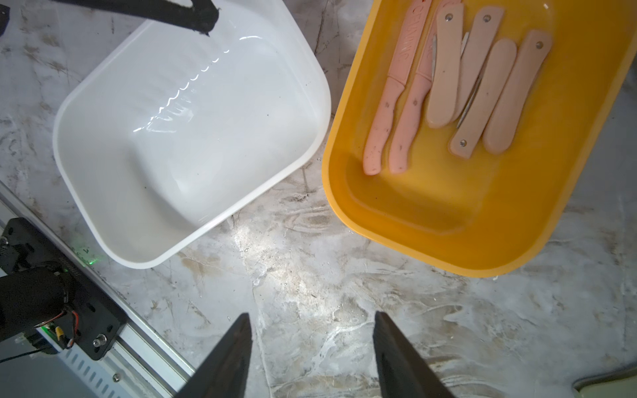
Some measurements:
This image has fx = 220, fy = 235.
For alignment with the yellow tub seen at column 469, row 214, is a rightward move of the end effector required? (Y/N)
Y
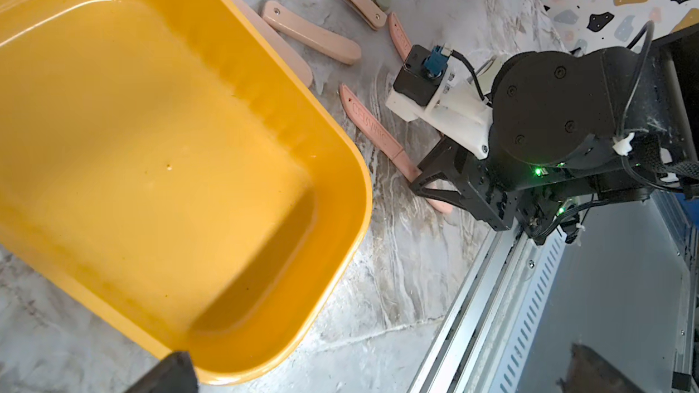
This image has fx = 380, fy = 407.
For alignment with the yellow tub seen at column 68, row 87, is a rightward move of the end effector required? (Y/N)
N
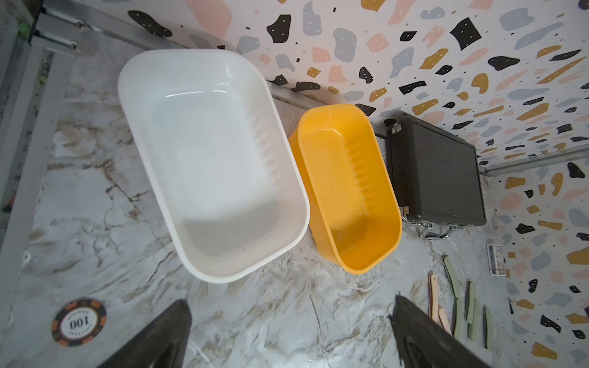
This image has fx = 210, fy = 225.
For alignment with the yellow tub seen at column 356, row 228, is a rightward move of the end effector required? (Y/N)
Y
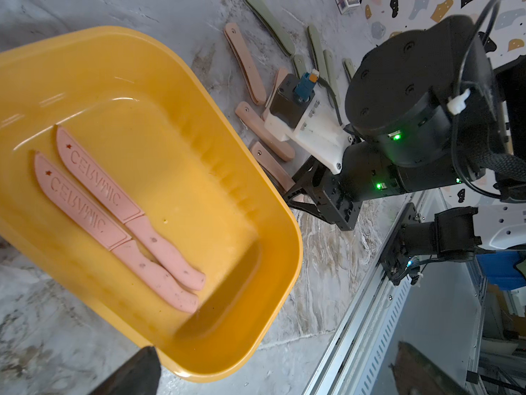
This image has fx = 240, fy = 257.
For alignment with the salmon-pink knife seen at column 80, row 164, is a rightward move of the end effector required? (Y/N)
N
